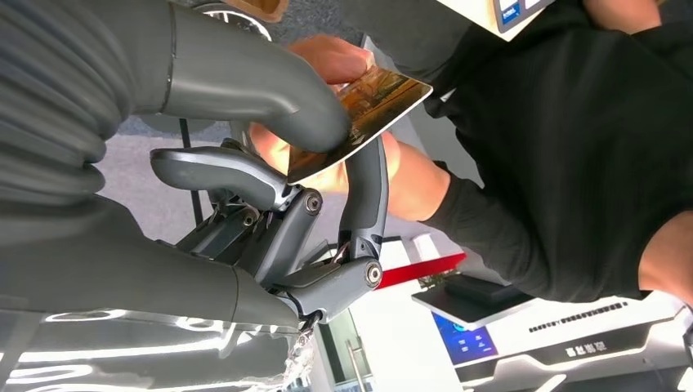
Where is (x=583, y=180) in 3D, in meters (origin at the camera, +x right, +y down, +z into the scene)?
(0.302, -0.025, 0.442)

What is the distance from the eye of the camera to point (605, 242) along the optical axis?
0.427 meters

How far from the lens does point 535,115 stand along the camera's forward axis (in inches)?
18.56

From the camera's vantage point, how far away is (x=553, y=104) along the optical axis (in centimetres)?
46.0

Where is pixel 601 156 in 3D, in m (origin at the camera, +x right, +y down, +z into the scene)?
(0.318, -0.055, 0.433)

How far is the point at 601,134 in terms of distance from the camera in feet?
1.425

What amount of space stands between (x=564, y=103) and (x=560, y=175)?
0.094 m

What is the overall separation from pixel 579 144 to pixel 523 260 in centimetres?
16.5

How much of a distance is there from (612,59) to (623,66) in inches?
0.64

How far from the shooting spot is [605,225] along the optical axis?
1.400ft

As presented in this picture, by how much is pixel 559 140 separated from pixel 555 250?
0.142 meters

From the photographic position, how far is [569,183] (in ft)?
1.470

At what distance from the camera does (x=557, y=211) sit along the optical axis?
451 millimetres

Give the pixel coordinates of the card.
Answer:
(364, 118)

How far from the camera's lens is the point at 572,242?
0.444 metres
